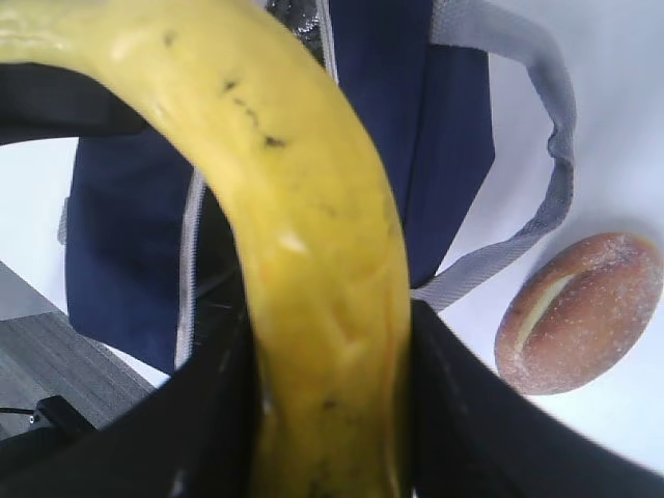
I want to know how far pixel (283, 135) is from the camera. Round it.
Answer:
9 cm
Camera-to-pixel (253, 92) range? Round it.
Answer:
9 cm
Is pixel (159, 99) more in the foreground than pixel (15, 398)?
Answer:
Yes
